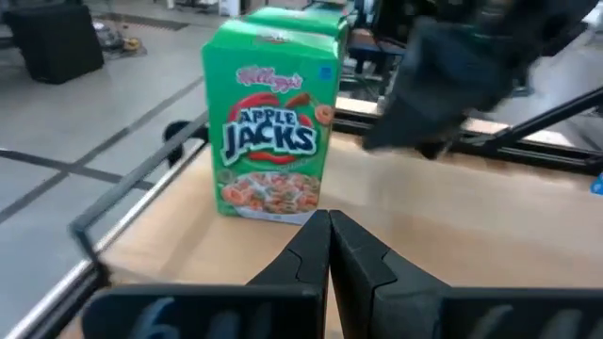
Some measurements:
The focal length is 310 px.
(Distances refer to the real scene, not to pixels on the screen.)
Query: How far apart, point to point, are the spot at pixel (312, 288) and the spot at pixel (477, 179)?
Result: Roughly 303 millimeters
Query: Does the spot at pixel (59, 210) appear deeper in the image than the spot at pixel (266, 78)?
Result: Yes
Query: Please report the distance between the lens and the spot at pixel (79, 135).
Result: Roughly 2089 millimeters
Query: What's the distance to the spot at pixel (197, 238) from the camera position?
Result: Roughly 206 millimeters
